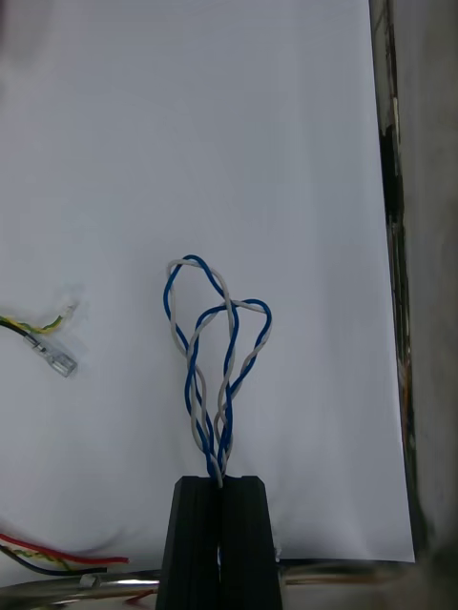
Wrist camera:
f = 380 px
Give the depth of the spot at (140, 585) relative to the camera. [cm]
approx. 17.5 cm

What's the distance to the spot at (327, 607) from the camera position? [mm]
approx. 160 mm

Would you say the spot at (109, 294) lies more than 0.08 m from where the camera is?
yes

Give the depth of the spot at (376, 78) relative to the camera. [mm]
approx. 121 mm

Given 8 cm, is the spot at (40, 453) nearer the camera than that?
no

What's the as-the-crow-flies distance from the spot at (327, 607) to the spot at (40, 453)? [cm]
approx. 14.2 cm

